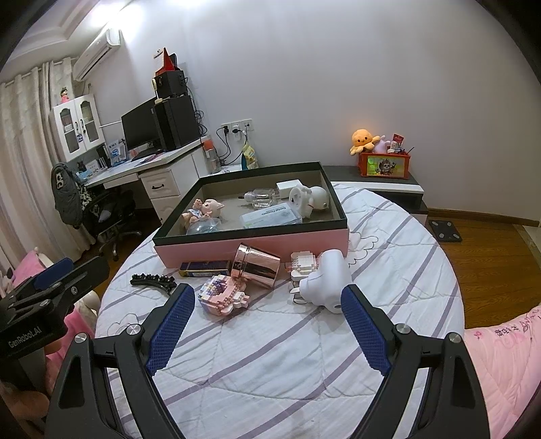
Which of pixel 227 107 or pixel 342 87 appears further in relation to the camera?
pixel 227 107

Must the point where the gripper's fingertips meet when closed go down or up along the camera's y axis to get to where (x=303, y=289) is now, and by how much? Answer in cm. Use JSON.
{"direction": "down", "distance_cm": 2.5}

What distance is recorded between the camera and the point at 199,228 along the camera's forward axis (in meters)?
0.335

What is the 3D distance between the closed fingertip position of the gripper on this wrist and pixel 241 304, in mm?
111

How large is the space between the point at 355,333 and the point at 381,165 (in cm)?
128.4

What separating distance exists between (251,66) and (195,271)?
4.704 ft

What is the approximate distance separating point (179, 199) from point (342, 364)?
4.289 feet

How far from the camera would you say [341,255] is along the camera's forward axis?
209mm

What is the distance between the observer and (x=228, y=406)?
5.39 inches

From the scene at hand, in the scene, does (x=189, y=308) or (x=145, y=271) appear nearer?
(x=189, y=308)

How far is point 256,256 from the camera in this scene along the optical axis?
0.782 ft

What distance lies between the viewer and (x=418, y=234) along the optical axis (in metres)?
0.269

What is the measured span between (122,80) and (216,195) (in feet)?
6.785

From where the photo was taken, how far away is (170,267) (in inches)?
12.27

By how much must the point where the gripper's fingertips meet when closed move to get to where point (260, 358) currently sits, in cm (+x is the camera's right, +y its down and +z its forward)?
(-0.7, 8.8, 4.9)

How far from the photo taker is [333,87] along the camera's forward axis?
1.064m

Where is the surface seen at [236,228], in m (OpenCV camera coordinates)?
(-0.053, -0.006, 0.364)

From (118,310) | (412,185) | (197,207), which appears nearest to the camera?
(118,310)

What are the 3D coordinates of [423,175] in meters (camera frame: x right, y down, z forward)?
(1.176, -0.422, 1.199)

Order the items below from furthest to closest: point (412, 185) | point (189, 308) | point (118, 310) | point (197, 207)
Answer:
point (412, 185), point (197, 207), point (118, 310), point (189, 308)

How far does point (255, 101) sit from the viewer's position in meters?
1.254

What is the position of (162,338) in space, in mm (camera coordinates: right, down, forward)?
(-43, 45, 71)

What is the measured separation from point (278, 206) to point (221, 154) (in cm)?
139.2

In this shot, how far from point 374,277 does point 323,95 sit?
131.9 centimetres

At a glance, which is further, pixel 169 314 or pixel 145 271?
pixel 145 271

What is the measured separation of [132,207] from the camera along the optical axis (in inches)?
67.43

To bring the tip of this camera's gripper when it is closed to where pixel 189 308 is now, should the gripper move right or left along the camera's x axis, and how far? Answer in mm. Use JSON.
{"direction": "left", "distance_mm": 43}
